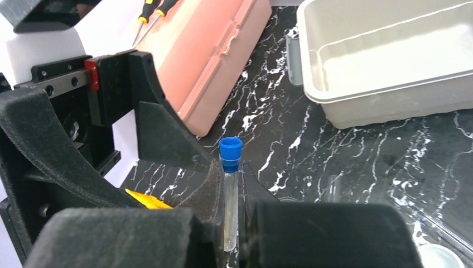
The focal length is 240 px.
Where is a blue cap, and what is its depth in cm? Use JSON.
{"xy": [230, 143], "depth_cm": 14.3}
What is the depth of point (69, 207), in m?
0.133
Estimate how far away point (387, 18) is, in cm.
42.8
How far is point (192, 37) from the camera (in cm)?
45.7
